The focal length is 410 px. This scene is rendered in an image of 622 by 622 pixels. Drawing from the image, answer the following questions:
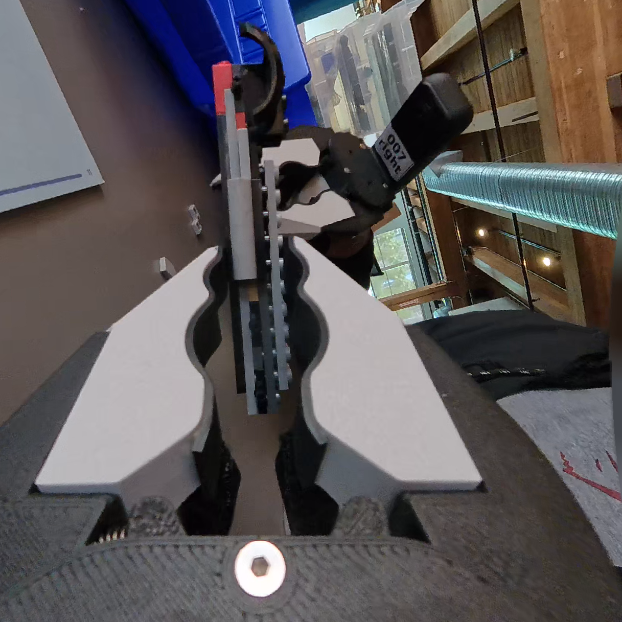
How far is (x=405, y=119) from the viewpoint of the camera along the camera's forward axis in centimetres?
31.9

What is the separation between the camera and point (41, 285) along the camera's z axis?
114mm

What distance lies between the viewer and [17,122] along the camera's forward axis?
118mm

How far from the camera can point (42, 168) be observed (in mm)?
124

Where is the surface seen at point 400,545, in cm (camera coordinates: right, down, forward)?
(1.1, 2.9, 5.6)

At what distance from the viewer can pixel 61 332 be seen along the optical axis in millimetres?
118

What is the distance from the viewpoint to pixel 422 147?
31.8 centimetres

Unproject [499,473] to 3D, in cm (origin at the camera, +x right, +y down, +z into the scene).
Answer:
(2.9, 2.5, 7.1)

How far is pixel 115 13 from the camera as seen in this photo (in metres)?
0.225

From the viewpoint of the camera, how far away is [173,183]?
24.8 centimetres

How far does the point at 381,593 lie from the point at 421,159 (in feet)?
1.048

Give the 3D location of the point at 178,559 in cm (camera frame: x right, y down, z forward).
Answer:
(-1.7, 3.1, 5.1)

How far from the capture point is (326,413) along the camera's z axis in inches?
3.02
